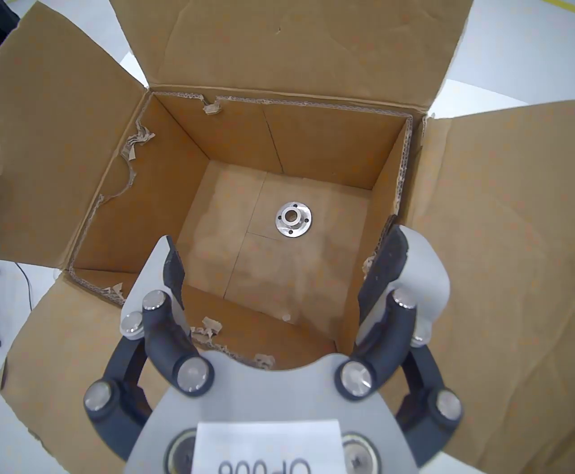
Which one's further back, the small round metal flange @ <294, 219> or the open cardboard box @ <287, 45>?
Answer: The small round metal flange.
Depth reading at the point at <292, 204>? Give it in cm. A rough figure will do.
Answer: 34 centimeters.
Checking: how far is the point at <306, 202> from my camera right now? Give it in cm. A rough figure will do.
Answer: 34 centimeters.
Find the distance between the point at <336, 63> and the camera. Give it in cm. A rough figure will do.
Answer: 17 centimeters.
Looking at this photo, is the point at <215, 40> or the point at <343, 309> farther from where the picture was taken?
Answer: The point at <343, 309>.
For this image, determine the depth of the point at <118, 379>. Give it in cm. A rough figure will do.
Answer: 7 centimeters.
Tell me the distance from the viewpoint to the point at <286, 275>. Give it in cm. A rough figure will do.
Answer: 32 centimeters.
